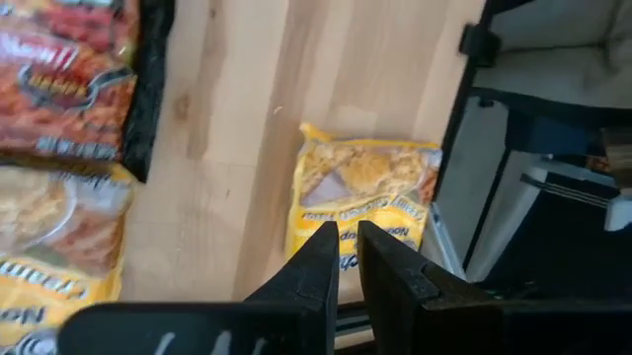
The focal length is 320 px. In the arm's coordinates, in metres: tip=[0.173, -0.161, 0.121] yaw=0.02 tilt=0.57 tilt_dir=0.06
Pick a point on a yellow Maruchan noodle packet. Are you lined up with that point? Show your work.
Yellow Maruchan noodle packet: pixel (365, 178)
Going straight down, the gripper lands at: (231, 158)
Error right in the image ≈ 0.086 m
Error up in the image ≈ -0.020 m
Image right, in the arm's axes = (cos(yaw), sin(yaw)) = (cos(0.02), sin(0.02)) = (1.000, 0.020)
Image up, in the arm's axes = (-sin(yaw), cos(yaw)) = (-0.020, 1.000)
Move = error right · image right + error up · image up = 0.086 · (1.000, 0.020) + (-0.020) · (-0.020, 1.000) = (0.086, -0.018) m
Target = tip + move = (0.173, -0.161) + (0.086, -0.018) = (0.259, -0.179) m
Distance to move = √(0.086² + (-0.018)²) = 0.088 m
Lined up (within 0.02 m)? 0.088 ≥ 0.02, so no
